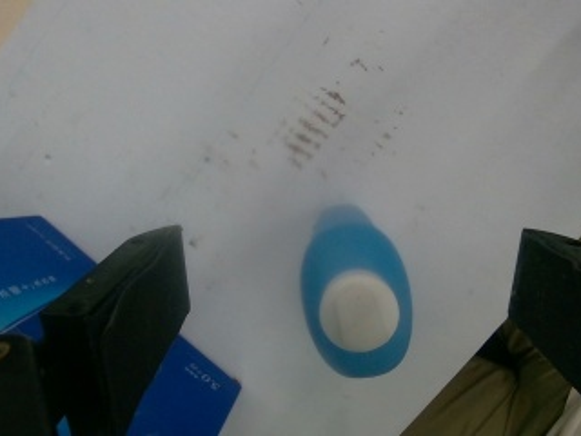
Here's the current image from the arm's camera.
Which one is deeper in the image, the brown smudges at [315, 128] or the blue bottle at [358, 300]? That's the brown smudges.
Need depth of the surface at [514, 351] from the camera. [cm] Estimated at 51.8 cm.
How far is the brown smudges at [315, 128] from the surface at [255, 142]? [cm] Best guess: 5.4 cm.
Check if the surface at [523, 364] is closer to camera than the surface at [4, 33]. No.
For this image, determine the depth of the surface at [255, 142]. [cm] Around 34.8 cm.
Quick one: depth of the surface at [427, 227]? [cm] That's 33.8 cm.
